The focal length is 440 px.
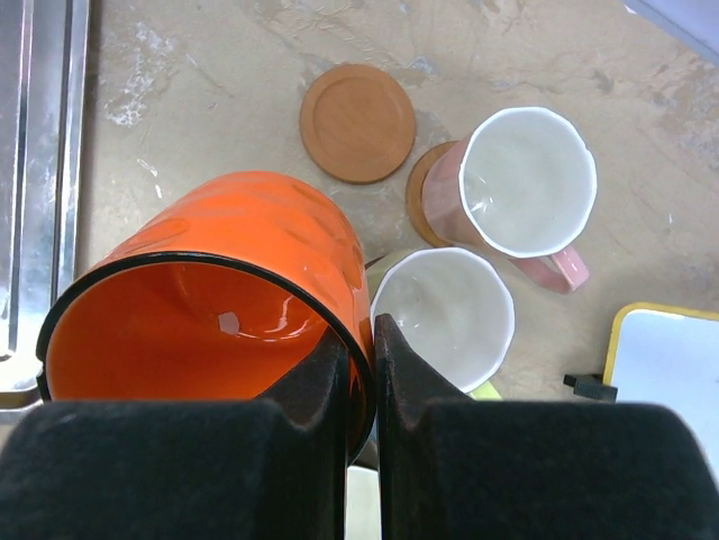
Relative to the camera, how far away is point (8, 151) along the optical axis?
0.304 metres

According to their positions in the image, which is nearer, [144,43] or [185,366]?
[185,366]

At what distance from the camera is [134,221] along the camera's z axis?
320 mm

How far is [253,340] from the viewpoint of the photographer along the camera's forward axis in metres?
0.183

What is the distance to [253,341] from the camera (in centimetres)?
18.2

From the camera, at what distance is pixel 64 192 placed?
30.6 centimetres

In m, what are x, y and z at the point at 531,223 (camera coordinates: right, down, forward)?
(0.107, -0.034, 0.286)

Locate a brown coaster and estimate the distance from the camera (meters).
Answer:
(416,200), 0.347 meters

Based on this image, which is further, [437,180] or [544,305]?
[544,305]

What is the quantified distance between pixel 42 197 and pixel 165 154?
0.089 metres

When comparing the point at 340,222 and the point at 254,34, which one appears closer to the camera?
the point at 340,222

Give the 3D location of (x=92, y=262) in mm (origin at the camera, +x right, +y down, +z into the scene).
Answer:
(-199, -10, 317)

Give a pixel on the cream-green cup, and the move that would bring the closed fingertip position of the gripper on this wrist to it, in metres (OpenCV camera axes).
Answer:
(444, 315), offset (0.057, 0.013, 0.168)

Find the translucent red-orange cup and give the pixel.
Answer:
[214,304]

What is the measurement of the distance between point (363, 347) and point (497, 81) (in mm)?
325

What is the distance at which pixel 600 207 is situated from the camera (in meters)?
0.382

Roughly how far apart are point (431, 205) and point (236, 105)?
6.52 inches

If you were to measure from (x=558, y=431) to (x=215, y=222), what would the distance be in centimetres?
10.3

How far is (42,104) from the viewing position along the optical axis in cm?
30.6

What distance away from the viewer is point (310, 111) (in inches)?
13.07
